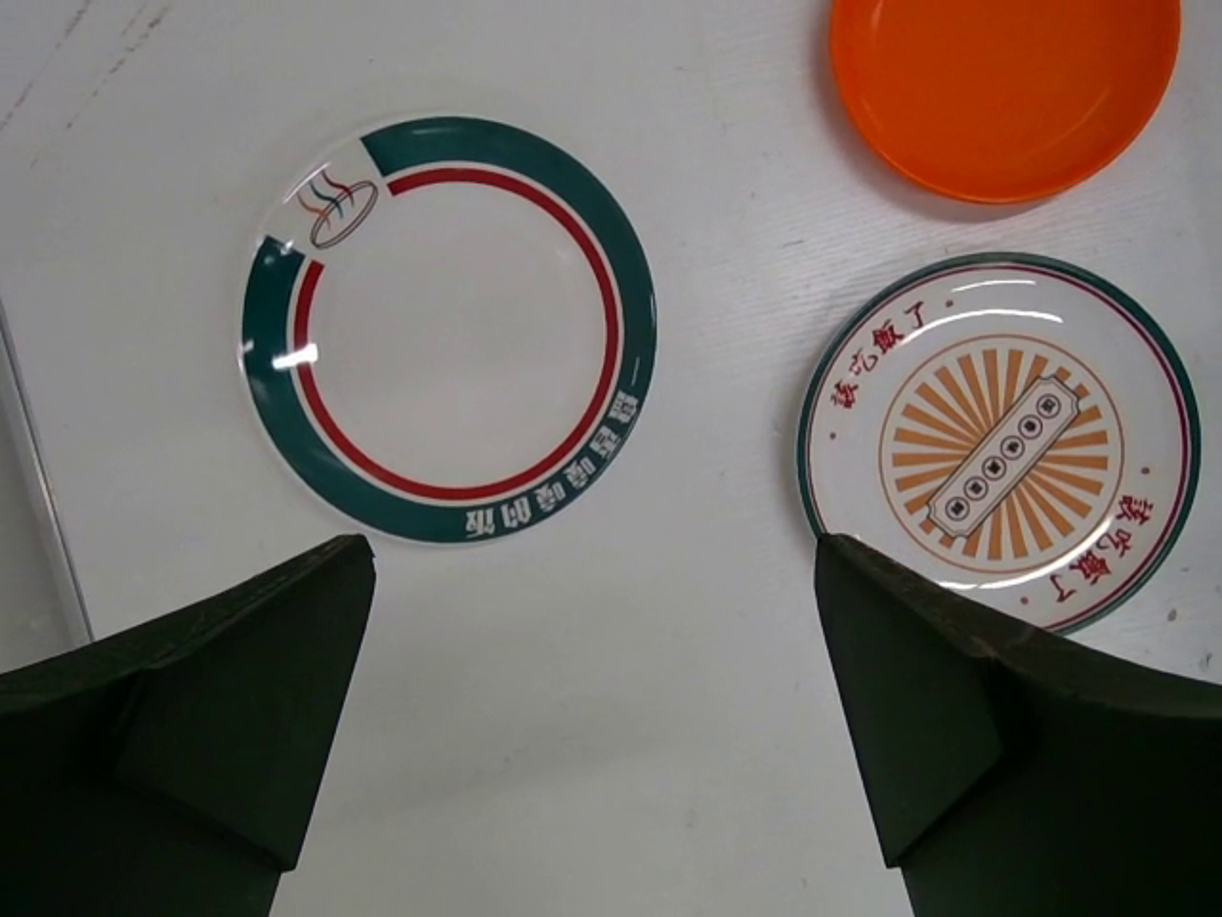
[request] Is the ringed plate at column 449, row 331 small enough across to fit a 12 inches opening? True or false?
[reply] true
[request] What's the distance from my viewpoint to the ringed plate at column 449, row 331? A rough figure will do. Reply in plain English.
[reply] Relative to the camera, the ringed plate at column 449, row 331 sits at a depth of 14 inches.
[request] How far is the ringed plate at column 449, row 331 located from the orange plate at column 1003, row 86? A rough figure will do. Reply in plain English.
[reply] Between the ringed plate at column 449, row 331 and the orange plate at column 1003, row 86, the distance is 11 inches.
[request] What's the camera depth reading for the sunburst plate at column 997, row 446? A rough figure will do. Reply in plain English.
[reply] The sunburst plate at column 997, row 446 is at a depth of 14 inches.
